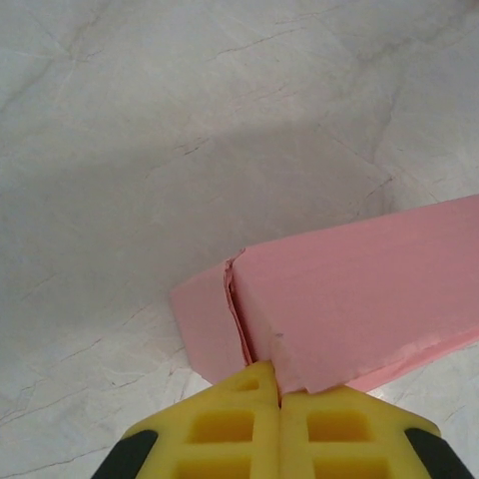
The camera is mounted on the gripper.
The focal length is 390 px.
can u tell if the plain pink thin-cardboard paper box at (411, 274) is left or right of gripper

Pretty sure it's right.

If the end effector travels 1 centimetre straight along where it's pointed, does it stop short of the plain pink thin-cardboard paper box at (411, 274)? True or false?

true

